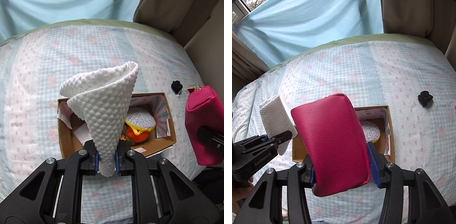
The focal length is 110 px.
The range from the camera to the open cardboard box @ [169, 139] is 11.9 inches.
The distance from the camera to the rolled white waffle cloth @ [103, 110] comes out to 2.7 inches.
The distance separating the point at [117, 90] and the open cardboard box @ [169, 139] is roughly 12.6 inches.
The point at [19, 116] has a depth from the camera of 10.9 inches.
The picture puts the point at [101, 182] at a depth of 11.6 inches.
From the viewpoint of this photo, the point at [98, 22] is 18.1 inches away.
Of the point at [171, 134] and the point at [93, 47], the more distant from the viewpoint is the point at [93, 47].
